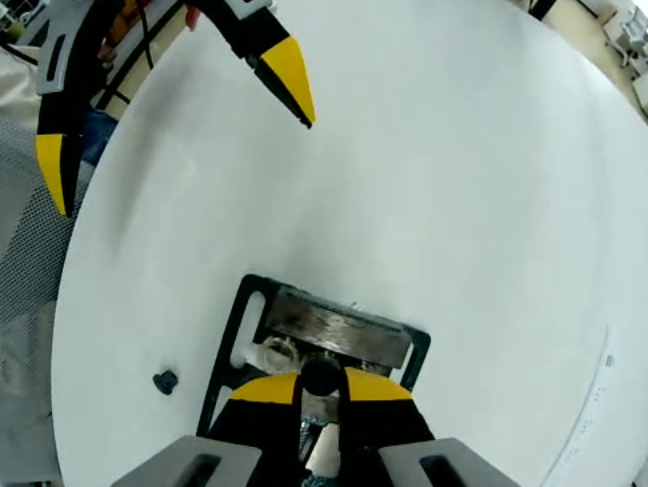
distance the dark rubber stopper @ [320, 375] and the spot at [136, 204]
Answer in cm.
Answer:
19.3
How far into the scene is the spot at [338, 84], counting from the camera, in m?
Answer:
0.212
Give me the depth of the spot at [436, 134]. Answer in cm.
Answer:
20.9
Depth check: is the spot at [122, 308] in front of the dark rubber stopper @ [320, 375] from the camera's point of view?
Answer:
Nope
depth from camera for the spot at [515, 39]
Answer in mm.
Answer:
237
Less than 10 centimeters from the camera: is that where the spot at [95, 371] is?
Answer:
Nope
